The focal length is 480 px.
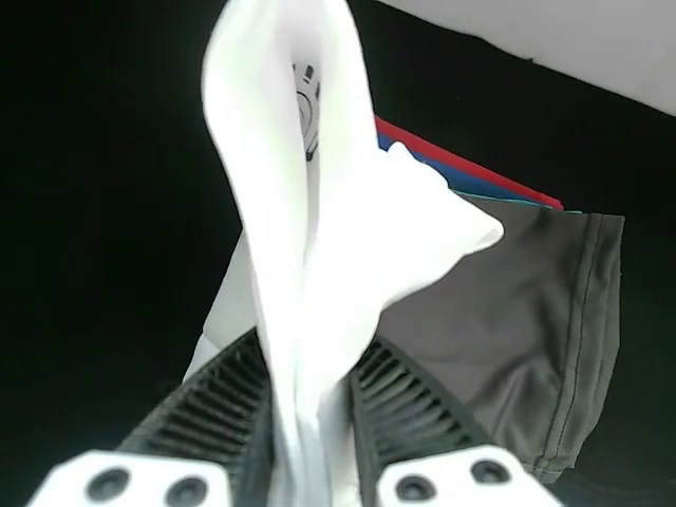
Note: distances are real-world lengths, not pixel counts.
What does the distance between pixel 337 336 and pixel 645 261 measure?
365 mm

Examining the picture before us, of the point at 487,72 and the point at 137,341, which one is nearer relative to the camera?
the point at 137,341

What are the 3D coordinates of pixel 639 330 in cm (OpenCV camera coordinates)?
(23.3, 6.4, 36.7)

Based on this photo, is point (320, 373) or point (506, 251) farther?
point (506, 251)

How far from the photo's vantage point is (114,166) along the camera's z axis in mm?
315

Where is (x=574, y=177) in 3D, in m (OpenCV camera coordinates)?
(0.191, -0.054, 0.382)

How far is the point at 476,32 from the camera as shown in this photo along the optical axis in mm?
395

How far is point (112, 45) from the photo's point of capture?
1.084 feet

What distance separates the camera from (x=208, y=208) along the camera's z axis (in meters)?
0.322

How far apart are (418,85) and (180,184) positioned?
7.65 inches

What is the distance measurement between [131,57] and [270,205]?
0.278 m

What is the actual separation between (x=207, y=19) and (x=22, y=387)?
0.270 m

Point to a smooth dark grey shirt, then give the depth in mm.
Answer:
(519,317), 332 mm

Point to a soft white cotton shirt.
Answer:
[306,265]

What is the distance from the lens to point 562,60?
0.406 metres

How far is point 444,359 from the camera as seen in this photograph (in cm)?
31.1

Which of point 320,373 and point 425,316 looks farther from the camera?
point 425,316

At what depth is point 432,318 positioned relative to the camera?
31.6 cm

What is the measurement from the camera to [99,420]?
28.4cm
